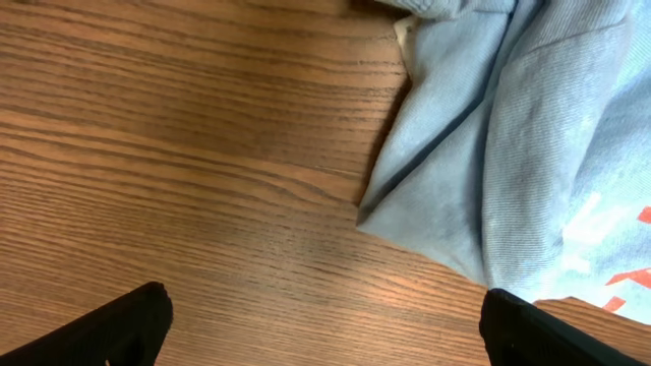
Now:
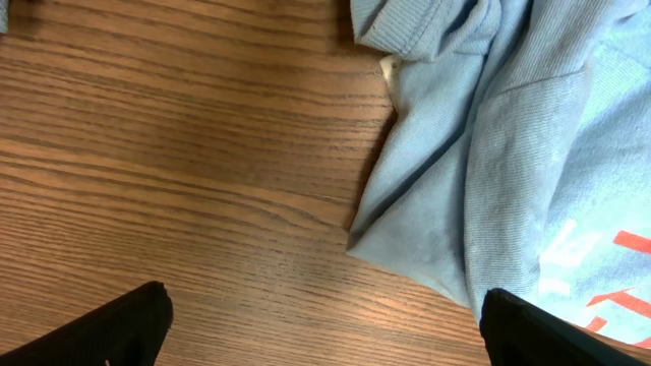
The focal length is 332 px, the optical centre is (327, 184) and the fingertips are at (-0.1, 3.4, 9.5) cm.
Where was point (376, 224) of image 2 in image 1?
[388, 198]
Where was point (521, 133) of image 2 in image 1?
[549, 96]
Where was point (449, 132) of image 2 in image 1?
[467, 99]
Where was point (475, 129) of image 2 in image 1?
[497, 94]
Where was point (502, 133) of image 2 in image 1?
[528, 97]
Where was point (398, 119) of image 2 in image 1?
[413, 86]
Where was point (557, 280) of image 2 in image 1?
[578, 256]
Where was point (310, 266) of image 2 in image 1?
[319, 243]
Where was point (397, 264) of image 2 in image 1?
[409, 240]
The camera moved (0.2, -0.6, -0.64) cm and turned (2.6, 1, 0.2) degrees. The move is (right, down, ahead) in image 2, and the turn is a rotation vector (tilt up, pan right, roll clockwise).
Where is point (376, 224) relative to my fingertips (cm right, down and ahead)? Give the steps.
Same point in image 1: (388, 198)
Lens distortion: small
Without the rotation = (388, 198) rotated by (-2.6, -1, -0.2) degrees = (382, 213)
Shift in y = 213 − 224 = -11 px
Pixels from centre = 213 − 184 = 29 px
Depth = (focal length × move down − pixels from centre × move ahead) / shift = (332 × (-0.6) − 29 × (-0.64)) / (-11) = (-199.2 − (-18.56)) / (-11) = -180.64 / (-11) = 16.4 cm
Right of the camera = (x − centre x) × depth / focal length = (376 − 327) × 16.4 / 332 = 2.4 cm
Down from the camera = (y − centre y) × depth / focal length = (224 − 184) × 16.4 / 332 = 2.0 cm
From the fingertips = (right, down, depth) − fingertips = (2.4, 2.0, 16.4) − (-0.1, 3.4, 9.5) = (2.5, -1.4, 6.9) cm
Between the fingers? no
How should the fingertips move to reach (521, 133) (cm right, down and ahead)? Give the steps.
Same point in image 1: (549, 96)
Lens distortion: small
Without the rotation = (549, 96) rotated by (-2.6, -1, -0.2) degrees = (538, 112)
Shift in y = 112 − 133 = -21 px
Pixels from centre = 112 − 184 = -72 px
Depth = (focal length × move down − pixels from centre × move ahead) / shift = (332 × (-0.6) − (-72) × (-0.64)) / (-21) = (-199.2 − 46.08) / (-21) = -245.28 / (-21) = 11.7 cm
Right of the camera = (x − centre x) × depth / focal length = (521 − 327) × 11.7 / 332 = 6.8 cm
Down from the camera = (y − centre y) × depth / focal length = (133 − 184) × 11.7 / 332 = -1.8 cm
From the fingertips = (right, down, depth) − fingertips = (6.8, -1.8, 11.7) − (-0.1, 3.4, 9.5) = (6.9, -5.2, 2.2) cm
Between the fingers? no
